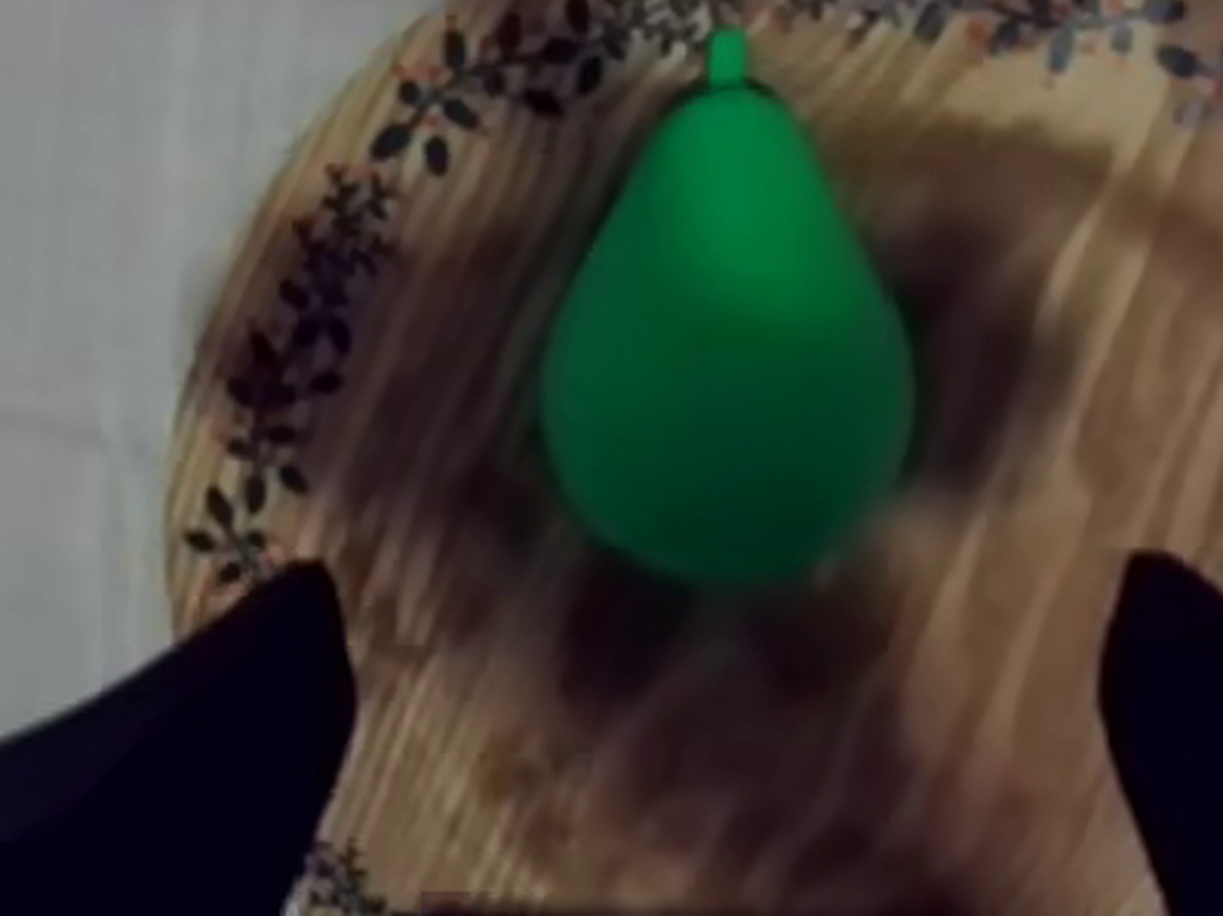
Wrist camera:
How wide must the gripper open to fit around the green pear (m)? Digits only. 0.059
Tell me which of the round wooden board and the green pear is more distant from the lens. round wooden board
